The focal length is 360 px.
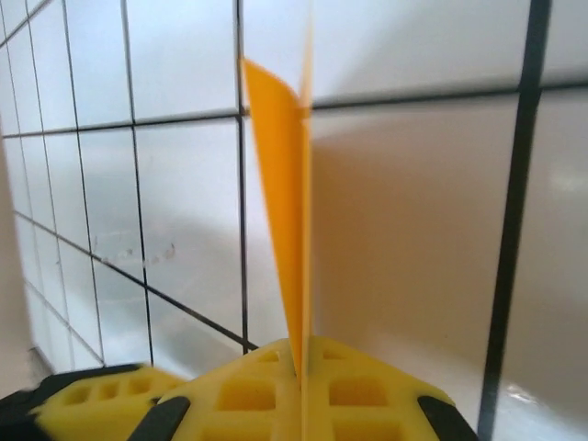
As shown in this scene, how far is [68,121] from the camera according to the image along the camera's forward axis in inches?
11.44

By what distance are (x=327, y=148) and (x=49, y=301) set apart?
1.492 ft

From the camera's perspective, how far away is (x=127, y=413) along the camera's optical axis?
0.455 ft

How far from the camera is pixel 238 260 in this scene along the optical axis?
160 mm

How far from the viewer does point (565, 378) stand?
0.082m

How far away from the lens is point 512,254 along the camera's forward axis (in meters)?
0.086

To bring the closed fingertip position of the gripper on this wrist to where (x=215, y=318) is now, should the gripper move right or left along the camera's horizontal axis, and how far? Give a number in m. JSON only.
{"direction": "left", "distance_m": 0.041}

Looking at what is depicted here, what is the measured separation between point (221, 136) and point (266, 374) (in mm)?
111

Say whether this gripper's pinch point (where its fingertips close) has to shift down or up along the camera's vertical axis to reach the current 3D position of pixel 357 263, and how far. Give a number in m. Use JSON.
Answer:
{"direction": "up", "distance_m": 0.022}

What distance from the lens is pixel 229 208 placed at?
159 millimetres

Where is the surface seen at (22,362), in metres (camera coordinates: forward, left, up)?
(0.570, 0.430, -0.219)

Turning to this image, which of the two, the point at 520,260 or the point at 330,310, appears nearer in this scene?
the point at 520,260

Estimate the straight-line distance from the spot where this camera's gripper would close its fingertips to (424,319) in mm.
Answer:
38

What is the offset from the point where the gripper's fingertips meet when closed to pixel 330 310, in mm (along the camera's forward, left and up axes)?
(35, -11, 4)

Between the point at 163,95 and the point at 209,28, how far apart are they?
0.156ft

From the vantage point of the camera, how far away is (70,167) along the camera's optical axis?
0.999ft

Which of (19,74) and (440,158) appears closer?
(440,158)

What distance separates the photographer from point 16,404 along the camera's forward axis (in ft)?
0.463

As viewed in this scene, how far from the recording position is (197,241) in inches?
7.13

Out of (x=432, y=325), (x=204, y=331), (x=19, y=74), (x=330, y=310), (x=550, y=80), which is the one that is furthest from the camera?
(x=19, y=74)

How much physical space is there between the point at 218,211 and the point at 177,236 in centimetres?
4.2

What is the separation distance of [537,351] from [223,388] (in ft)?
0.239

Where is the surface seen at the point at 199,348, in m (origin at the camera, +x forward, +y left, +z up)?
(0.196, 0.051, -0.067)

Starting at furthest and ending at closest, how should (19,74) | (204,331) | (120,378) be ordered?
(19,74)
(204,331)
(120,378)

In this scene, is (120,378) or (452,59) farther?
(120,378)

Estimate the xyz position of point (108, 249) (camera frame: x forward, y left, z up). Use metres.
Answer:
(0.269, 0.138, -0.019)

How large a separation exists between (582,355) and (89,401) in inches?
6.41
